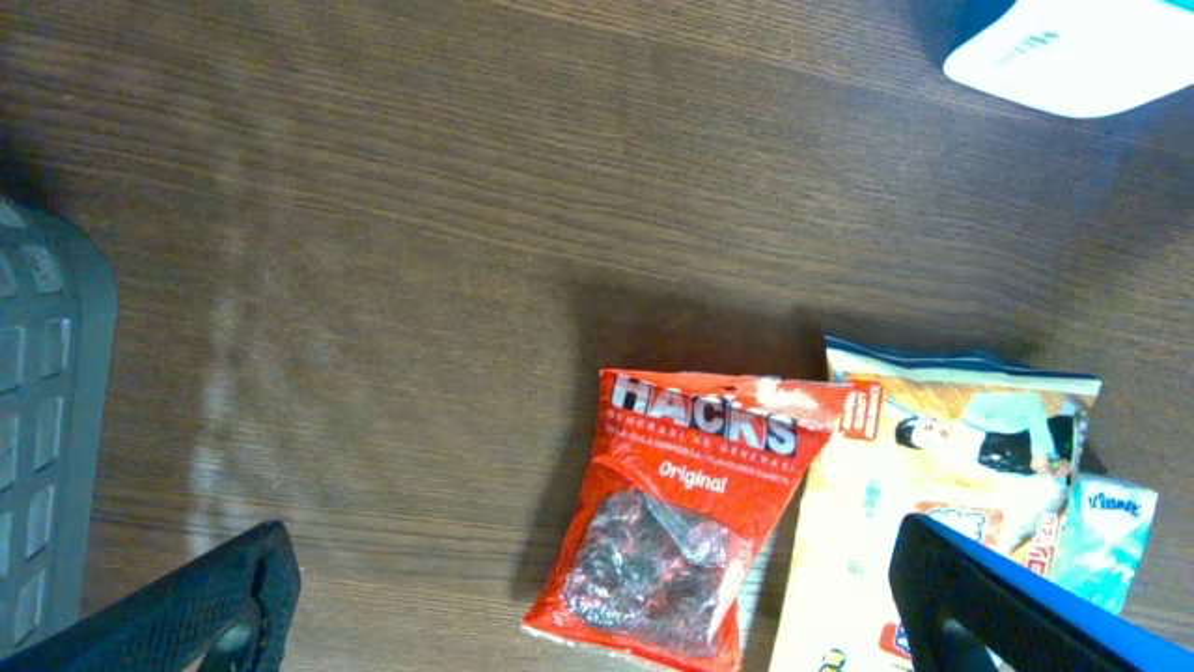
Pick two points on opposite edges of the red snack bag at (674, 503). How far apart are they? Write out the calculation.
Real size ≈ 9.0 cm
Edges: (587, 476), (770, 534)
Apparent size = √((770 − 587)² + (534 − 476)²) = 192 px
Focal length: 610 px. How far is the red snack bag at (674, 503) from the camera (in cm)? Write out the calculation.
Depth = focal length × real size ÷ apparent size = 610 × 9.0 ÷ 192 = 28.6 cm
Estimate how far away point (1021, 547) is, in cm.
28.9
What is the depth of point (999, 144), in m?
0.299
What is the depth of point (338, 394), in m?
0.289
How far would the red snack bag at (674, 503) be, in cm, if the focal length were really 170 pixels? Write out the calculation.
Depth = focal length × real size ÷ apparent size = 170 × 9.0 ÷ 192 = 8.0 cm
